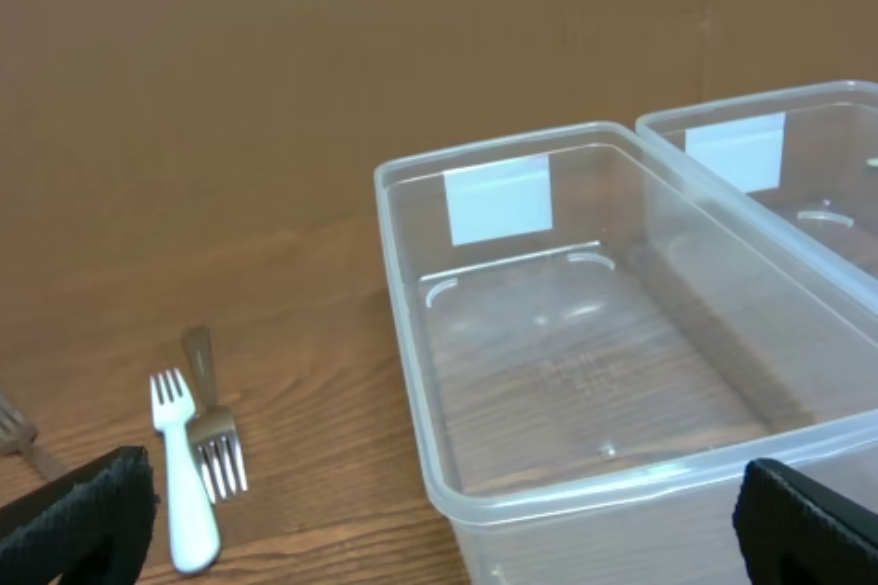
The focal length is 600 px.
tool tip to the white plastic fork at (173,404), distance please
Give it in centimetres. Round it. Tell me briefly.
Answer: It measures 34 cm.
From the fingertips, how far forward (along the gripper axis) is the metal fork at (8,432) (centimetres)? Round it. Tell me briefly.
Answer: 22 cm more.
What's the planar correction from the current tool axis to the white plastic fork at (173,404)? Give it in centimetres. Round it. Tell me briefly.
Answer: You'd move 18 cm to the left and 18 cm down.
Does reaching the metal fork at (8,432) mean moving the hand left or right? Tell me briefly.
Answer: Left, as far as I can tell.
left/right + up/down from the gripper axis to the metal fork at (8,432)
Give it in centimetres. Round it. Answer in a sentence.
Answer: The gripper should go 28 cm to the left and 19 cm down.
